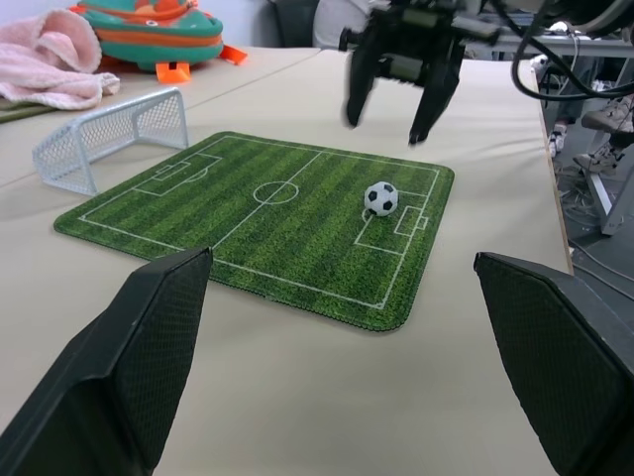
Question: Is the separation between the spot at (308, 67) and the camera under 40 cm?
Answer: No

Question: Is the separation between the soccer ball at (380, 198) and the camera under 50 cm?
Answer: Yes

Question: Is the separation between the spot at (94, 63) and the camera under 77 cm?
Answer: Yes

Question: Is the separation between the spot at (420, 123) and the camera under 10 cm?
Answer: No

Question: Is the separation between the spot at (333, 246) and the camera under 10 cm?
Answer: No

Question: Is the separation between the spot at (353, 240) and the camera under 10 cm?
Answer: No

